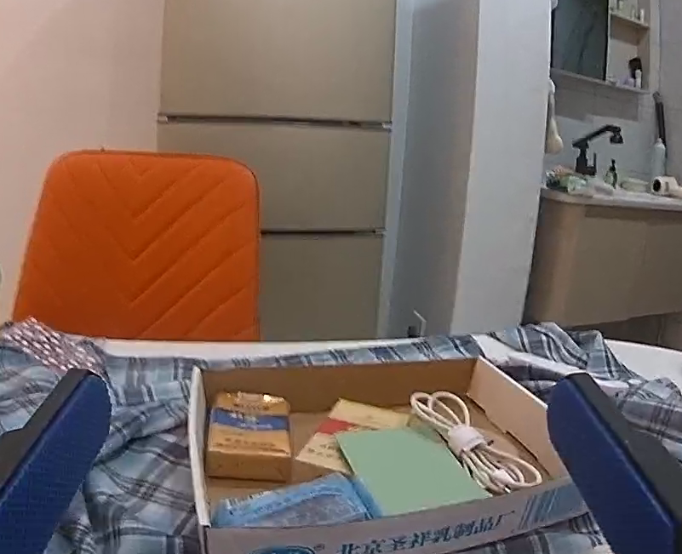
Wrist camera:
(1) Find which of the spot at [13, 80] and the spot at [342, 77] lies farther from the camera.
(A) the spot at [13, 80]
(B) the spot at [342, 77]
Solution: A
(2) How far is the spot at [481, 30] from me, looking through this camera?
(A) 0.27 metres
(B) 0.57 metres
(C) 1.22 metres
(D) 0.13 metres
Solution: C
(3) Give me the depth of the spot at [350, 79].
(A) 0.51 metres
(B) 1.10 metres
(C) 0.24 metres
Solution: B
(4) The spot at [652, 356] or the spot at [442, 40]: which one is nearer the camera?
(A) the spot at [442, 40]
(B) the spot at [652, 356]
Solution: B
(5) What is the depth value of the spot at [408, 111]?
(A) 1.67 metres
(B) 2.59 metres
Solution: A
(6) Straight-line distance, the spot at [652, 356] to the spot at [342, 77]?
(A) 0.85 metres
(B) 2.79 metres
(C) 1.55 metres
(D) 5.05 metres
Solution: A
